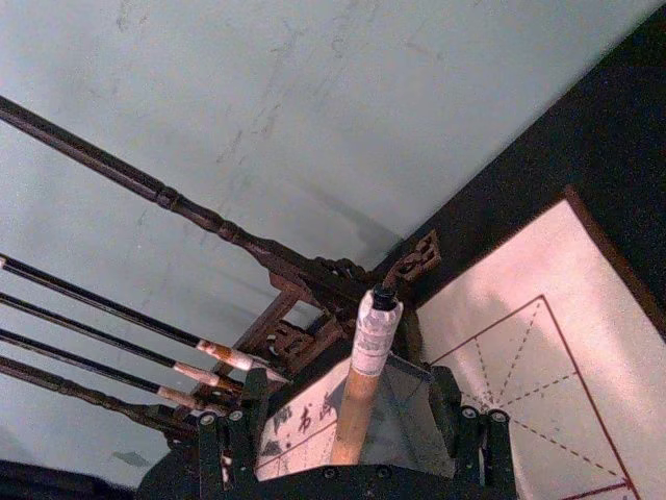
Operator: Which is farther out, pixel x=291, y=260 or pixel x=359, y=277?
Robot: Pixel x=359, y=277.
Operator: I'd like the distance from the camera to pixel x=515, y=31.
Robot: 11.1 in.
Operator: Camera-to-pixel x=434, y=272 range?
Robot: 13.2 in.
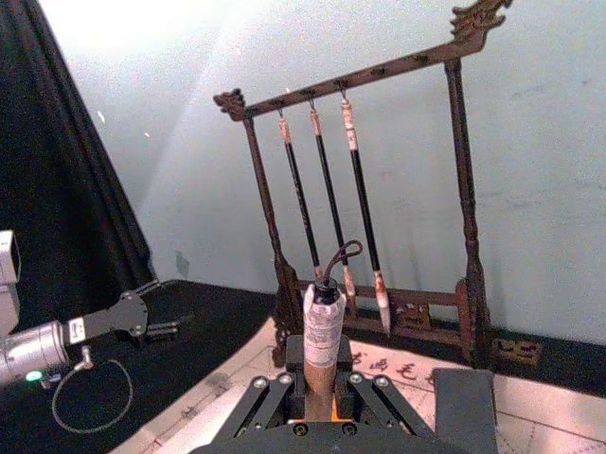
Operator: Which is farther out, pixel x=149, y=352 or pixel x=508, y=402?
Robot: Pixel x=149, y=352.
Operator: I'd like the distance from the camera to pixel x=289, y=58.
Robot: 21.2 in.
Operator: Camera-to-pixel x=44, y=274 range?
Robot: 35.9 in.
